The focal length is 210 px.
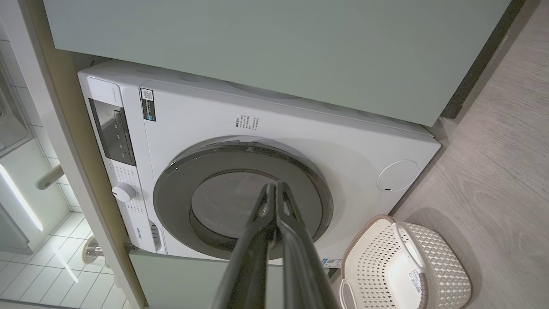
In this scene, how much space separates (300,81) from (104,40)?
36.5 cm

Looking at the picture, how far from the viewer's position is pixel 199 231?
647 mm

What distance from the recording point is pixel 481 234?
1.358ft

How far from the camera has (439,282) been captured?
37.2 cm

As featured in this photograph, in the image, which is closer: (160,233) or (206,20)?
(206,20)

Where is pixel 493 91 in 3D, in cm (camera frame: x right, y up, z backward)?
(48.5, 14.5, -43.3)

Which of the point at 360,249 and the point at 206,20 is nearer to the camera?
the point at 206,20

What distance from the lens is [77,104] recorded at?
1.470 feet

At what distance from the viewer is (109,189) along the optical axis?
1.964 feet

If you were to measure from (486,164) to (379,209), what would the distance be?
0.286 m

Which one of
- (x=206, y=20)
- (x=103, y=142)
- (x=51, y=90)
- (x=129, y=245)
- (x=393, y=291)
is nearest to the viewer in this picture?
(x=206, y=20)

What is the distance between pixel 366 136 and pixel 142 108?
497 millimetres

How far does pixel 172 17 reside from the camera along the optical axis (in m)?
0.344

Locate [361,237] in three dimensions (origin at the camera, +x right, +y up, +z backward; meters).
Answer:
(0.249, -0.228, -0.588)

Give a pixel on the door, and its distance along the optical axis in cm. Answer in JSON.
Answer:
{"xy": [171, 201], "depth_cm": 56.5}

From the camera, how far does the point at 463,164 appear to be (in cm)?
47.9

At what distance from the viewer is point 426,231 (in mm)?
479

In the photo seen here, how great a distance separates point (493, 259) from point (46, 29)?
95.4 centimetres
